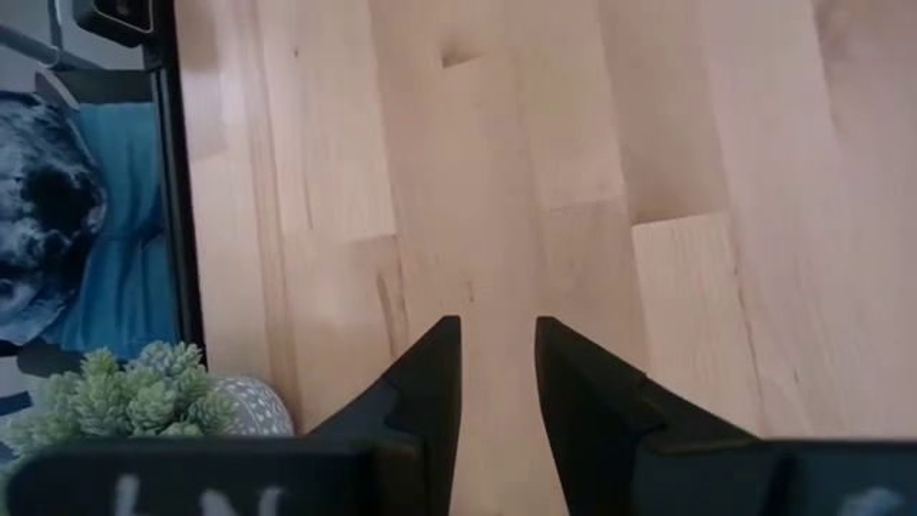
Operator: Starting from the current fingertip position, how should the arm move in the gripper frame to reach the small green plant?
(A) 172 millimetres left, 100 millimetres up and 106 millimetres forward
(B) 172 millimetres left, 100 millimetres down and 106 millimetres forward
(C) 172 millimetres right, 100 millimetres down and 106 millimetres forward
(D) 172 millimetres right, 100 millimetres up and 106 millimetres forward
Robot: B
